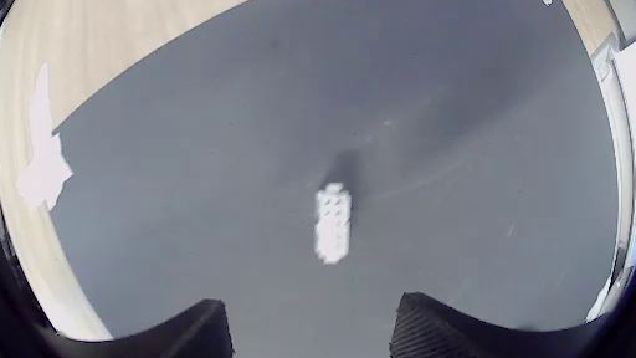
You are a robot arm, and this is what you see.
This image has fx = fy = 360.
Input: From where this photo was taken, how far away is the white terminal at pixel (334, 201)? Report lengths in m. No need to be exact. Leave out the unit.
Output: 0.13
